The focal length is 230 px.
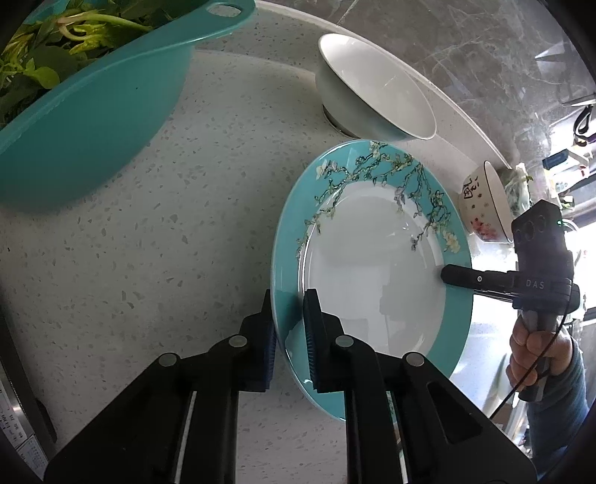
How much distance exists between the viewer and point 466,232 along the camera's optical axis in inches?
10.05

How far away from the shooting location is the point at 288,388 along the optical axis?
4.79 inches

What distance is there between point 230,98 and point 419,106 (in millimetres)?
165

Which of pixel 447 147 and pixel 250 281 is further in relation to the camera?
pixel 447 147

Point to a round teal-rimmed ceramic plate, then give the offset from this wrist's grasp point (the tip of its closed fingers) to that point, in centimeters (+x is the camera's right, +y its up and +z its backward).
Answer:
[376, 261], offset (6.4, 2.0, -3.1)

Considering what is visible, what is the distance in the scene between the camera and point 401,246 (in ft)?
0.579

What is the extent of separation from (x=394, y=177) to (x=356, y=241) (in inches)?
2.66

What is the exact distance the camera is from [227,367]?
0.062 m

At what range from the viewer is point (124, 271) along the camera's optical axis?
99 millimetres

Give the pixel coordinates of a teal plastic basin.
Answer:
[86,123]

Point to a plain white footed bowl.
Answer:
[373,89]

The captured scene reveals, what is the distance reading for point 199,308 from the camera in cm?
11.3

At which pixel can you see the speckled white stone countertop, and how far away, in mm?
(168, 223), 114 mm

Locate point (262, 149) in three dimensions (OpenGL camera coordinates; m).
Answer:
(-0.019, 0.062, -0.146)

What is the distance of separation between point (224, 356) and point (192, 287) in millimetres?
57

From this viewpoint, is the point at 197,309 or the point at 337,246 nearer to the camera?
the point at 197,309

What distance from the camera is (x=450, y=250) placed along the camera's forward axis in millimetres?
189

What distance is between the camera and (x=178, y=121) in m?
0.125

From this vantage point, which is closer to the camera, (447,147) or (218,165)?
(218,165)

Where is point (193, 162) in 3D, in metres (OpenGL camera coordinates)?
(-0.059, 0.048, -0.126)

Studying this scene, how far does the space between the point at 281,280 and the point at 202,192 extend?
2.71 inches
